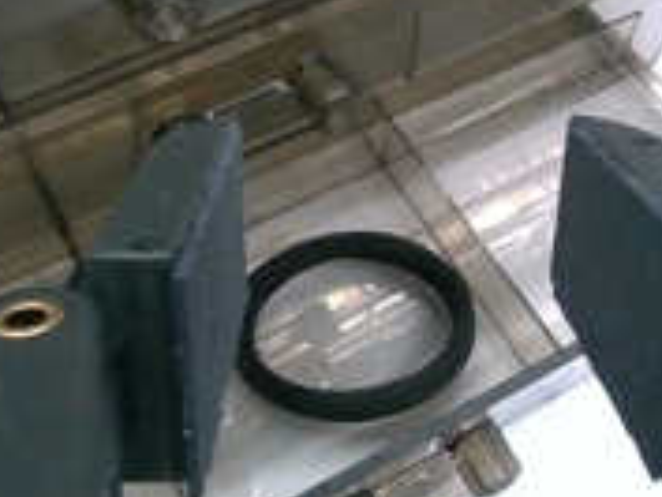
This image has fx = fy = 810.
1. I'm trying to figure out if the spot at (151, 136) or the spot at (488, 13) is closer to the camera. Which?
The spot at (151, 136)
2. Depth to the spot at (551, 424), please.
166 mm
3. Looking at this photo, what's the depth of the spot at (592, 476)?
161 mm
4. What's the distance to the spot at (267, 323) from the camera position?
177 mm
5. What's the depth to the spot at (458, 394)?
167 mm
